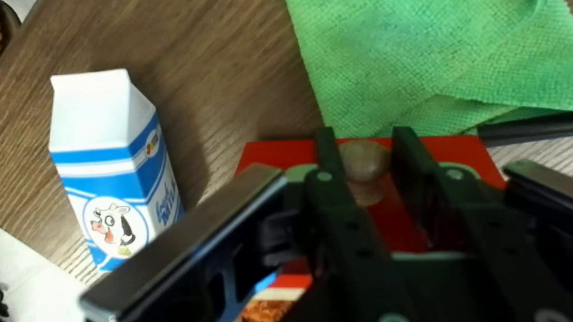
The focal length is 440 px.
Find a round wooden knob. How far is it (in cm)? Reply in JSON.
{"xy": [365, 156], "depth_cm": 17.5}
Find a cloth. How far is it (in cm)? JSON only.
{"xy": [442, 51], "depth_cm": 19.6}
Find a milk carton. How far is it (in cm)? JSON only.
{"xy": [107, 141], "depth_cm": 20.2}
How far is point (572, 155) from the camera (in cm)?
22.2
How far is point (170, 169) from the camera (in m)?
0.248
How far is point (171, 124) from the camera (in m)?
0.241
